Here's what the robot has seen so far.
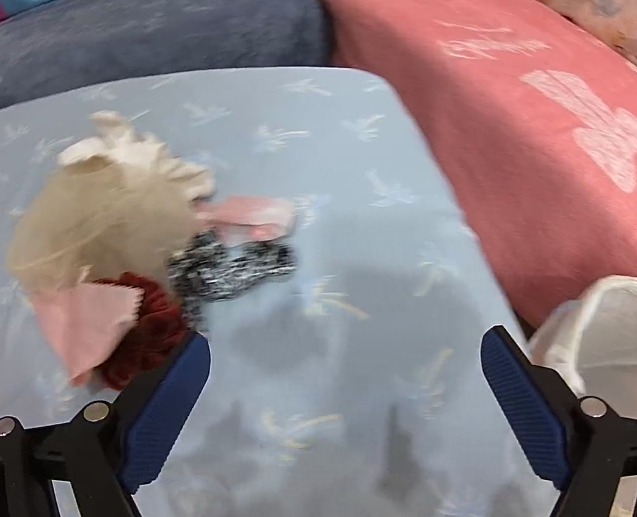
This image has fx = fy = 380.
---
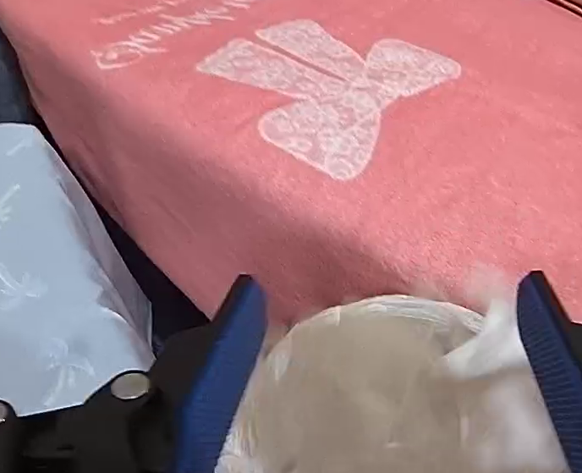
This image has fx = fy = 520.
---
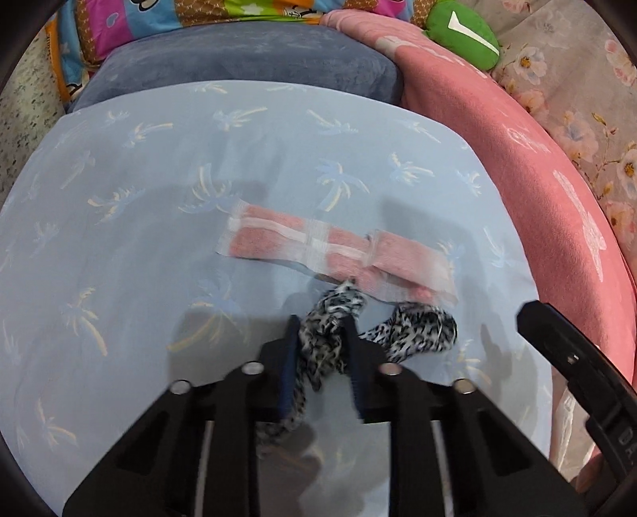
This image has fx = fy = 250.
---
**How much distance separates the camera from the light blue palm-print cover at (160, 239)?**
5 in

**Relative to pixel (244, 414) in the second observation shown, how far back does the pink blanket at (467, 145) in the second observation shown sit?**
6 in

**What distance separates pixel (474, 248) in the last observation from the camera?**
7 in

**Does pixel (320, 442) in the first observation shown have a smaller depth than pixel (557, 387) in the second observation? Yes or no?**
no

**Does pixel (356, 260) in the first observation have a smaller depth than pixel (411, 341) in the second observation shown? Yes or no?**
yes

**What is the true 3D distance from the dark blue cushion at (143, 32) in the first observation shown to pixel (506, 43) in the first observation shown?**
23 in

